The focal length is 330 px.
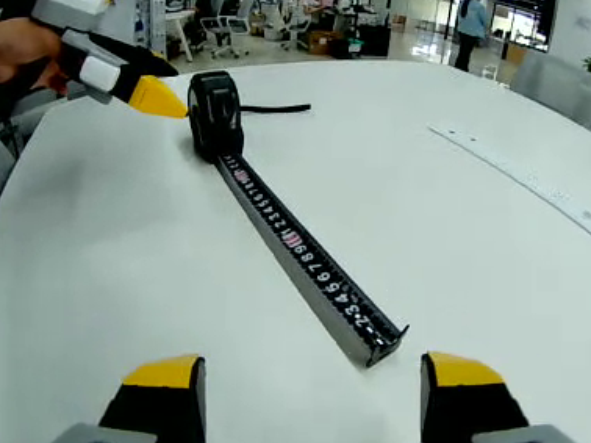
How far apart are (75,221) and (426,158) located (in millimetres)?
379

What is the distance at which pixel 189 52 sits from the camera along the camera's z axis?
12.503ft

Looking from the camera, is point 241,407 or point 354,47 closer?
point 241,407

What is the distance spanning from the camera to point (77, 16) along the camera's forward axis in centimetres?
19.0

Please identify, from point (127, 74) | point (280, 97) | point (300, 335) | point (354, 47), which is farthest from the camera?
point (354, 47)

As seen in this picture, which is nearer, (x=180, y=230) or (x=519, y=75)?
(x=180, y=230)

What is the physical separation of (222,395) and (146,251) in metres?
0.126

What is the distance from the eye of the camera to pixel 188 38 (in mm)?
4010

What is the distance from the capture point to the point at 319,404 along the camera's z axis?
152mm

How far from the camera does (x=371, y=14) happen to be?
4.378 metres

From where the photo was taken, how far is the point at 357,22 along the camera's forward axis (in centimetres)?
418.7

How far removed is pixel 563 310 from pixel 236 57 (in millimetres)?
4581

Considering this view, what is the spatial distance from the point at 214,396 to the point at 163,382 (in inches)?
3.14

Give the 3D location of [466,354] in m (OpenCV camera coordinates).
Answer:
(0.102, 0.083, 0.171)

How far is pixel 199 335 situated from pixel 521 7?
276.29 inches

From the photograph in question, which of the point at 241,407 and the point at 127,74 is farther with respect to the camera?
the point at 127,74

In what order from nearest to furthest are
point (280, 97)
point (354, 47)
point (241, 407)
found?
point (241, 407) → point (280, 97) → point (354, 47)

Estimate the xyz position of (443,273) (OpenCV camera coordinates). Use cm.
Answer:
(10.8, 3.9, 22.5)

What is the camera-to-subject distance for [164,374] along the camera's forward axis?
88 millimetres

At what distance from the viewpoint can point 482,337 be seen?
0.180m

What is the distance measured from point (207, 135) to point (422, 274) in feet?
0.782

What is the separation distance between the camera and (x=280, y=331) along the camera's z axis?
0.187 metres

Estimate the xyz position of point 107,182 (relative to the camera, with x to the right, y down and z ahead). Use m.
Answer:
(-0.195, -0.038, 0.301)
